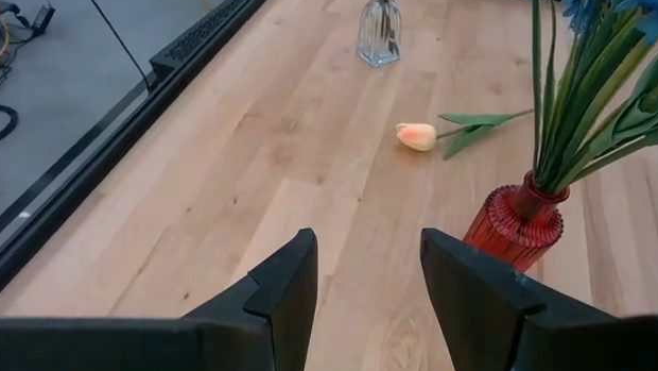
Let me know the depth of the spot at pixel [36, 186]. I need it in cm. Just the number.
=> 157.2
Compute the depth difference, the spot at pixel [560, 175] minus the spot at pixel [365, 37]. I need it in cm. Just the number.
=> -30.6
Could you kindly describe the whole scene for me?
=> Two dark gripper fingers reach in from the bottom of the view over a pale wooden surface. A peach-coloured tulip lies between a clear glass vase near the top and a red ribbed vase holding green stems and blue flowers on the right. A black edge runs along the left side, with a grey floor and some cables beyond it.
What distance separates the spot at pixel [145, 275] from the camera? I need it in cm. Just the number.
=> 34.4
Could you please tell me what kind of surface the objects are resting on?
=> A light wooden tabletop
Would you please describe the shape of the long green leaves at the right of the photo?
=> Long, narrow and blade-like
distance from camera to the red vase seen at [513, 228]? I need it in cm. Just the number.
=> 25.7
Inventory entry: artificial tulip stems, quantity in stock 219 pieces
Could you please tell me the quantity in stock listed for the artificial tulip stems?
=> 219 pieces
